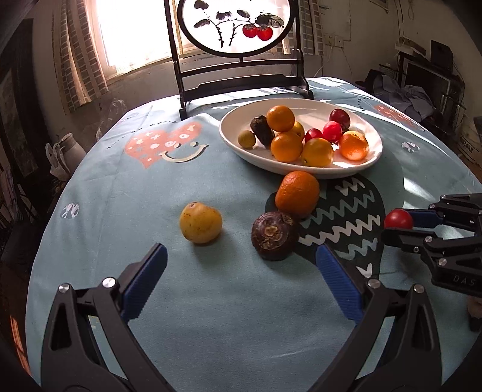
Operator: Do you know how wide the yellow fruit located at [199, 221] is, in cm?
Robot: Best guess: 4 cm.
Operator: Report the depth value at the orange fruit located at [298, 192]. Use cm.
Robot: Close to 16 cm.
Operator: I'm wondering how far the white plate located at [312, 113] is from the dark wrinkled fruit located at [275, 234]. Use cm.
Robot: About 30 cm.
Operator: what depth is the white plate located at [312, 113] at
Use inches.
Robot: The camera is 13 in from the white plate located at [312, 113].
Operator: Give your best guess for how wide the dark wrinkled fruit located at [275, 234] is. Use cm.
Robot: Maybe 4 cm.
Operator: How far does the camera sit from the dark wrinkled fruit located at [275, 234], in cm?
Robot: About 15 cm.
